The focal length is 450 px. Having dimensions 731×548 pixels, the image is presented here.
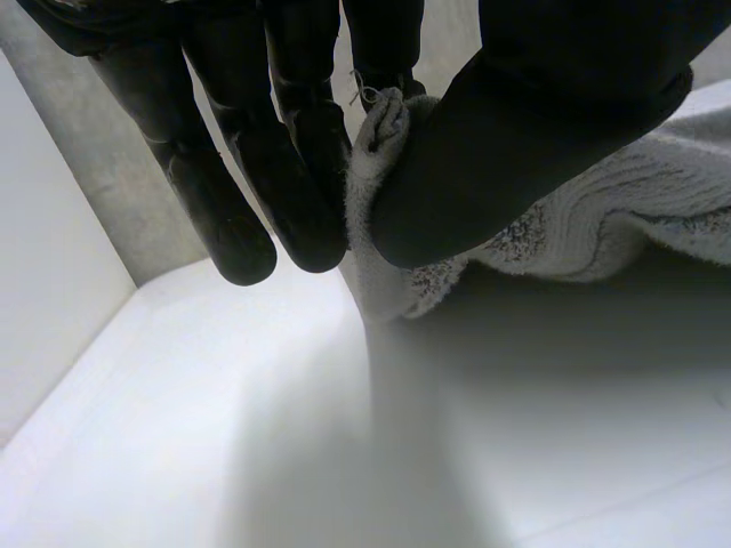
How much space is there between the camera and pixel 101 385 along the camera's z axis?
391 millimetres

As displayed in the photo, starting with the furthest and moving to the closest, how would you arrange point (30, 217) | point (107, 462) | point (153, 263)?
1. point (153, 263)
2. point (30, 217)
3. point (107, 462)

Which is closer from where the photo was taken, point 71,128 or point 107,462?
point 107,462

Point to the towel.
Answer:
[594, 218]

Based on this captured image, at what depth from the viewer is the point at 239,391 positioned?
1.087 ft

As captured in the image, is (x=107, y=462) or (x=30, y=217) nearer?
(x=107, y=462)

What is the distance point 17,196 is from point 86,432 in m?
0.278

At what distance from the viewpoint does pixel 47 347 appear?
42.0 cm

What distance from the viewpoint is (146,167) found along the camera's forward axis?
59.4cm

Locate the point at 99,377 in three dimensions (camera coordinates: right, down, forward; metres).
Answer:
(-0.242, 0.090, 0.404)

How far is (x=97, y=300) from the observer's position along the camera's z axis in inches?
20.66

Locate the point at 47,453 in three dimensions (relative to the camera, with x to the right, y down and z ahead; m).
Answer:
(-0.232, 0.128, 0.324)

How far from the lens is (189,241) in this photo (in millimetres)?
637

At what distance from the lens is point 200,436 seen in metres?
0.296

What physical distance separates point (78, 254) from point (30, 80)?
0.723 ft

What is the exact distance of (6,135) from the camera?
47.6 cm

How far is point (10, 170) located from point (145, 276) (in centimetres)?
21.4

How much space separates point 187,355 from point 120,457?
0.112 metres
